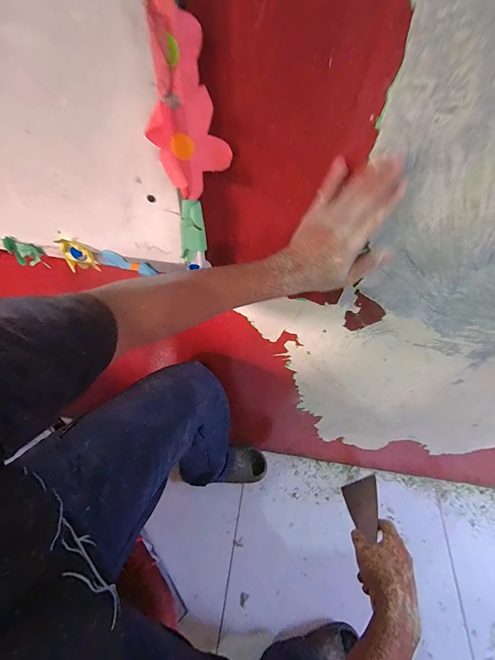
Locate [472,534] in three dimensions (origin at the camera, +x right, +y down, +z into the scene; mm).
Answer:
(642, 578, 864)

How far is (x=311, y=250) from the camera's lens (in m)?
0.35

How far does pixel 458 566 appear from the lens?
815 millimetres

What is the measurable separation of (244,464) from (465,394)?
629 millimetres

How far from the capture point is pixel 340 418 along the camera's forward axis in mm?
763

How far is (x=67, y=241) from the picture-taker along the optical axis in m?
0.43

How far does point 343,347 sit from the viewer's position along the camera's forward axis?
1.835 ft

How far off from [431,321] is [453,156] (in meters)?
0.25

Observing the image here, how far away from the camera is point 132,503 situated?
0.48 metres

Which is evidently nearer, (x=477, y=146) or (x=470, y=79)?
(x=470, y=79)

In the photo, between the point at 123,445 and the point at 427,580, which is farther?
the point at 427,580

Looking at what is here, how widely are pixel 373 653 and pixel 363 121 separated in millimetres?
545

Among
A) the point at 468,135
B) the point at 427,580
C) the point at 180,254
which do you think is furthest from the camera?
the point at 427,580

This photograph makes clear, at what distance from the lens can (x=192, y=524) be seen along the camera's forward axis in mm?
886

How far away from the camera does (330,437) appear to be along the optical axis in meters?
0.84

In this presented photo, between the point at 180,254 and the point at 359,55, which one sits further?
the point at 180,254

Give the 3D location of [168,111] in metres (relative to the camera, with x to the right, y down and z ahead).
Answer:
(-0.072, -0.200, 0.281)

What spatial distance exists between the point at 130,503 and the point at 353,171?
541 mm

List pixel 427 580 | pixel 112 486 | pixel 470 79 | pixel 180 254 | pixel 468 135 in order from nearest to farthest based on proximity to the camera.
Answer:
pixel 470 79 → pixel 468 135 → pixel 180 254 → pixel 112 486 → pixel 427 580

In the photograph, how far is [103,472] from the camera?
1.525 ft

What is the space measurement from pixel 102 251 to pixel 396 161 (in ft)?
1.27

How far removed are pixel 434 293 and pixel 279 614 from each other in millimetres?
818

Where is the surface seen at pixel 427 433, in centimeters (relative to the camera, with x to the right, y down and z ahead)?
(43.3, 24.8, 73.0)
